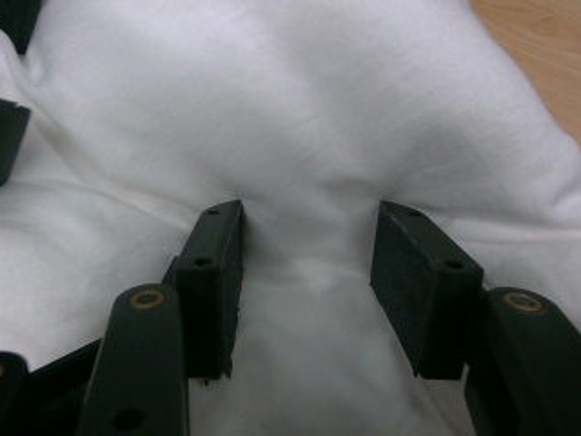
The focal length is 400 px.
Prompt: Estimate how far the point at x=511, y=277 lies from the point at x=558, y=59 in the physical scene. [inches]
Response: 5.5 inches

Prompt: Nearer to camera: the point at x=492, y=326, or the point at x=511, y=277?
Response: the point at x=492, y=326

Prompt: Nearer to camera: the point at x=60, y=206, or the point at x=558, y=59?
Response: the point at x=60, y=206

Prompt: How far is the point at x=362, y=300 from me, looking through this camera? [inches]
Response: 4.0 inches

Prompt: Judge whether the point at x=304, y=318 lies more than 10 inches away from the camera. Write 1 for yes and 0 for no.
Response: 0

